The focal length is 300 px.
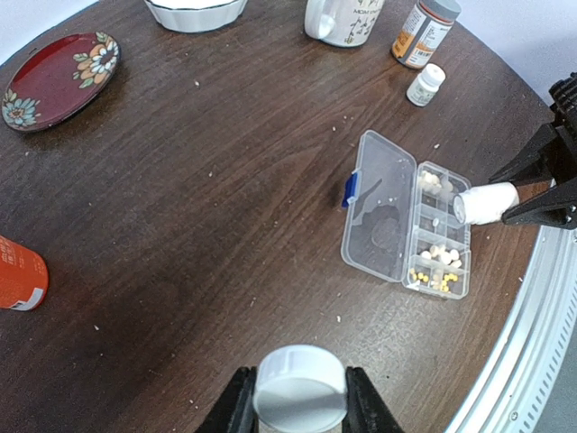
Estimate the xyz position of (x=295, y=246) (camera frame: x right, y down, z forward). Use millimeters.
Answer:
(-1, 17, 247)

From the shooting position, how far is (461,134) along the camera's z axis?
33.3cm

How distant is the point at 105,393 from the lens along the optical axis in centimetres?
18.0

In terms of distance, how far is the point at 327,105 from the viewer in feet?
0.995

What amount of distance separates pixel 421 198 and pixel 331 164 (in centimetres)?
9.2

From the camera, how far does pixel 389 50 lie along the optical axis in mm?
363

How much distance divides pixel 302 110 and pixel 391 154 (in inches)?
3.95

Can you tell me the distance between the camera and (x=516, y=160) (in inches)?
8.38

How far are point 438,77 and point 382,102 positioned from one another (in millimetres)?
73

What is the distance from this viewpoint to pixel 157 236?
229mm

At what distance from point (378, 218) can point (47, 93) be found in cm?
38.5

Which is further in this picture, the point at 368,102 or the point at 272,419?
the point at 368,102

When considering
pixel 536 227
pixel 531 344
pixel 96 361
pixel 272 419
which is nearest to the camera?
pixel 272 419

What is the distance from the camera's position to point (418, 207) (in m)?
0.265

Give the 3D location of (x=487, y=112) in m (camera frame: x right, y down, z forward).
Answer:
(0.279, -0.166, 0.365)

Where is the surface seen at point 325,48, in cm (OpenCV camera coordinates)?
(3.6, -22.3, 33.7)

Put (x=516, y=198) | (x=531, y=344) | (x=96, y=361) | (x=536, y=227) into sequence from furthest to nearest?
(x=536, y=227)
(x=531, y=344)
(x=516, y=198)
(x=96, y=361)

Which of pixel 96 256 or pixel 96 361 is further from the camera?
pixel 96 256

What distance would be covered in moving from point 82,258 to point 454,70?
0.527 metres

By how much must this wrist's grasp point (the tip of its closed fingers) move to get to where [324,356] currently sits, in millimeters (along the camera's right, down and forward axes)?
(7, -15, -11)

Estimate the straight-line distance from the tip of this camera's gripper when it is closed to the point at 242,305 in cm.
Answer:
13.9

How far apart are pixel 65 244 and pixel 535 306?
0.493 m

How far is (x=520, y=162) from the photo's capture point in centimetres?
20.8

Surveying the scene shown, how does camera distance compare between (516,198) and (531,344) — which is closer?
(516,198)

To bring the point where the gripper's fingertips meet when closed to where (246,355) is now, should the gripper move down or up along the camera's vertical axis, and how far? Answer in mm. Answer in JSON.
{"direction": "down", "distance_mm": 45}

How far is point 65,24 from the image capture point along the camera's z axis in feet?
0.952

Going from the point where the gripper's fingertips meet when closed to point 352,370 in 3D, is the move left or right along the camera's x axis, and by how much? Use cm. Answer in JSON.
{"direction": "right", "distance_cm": 1.7}
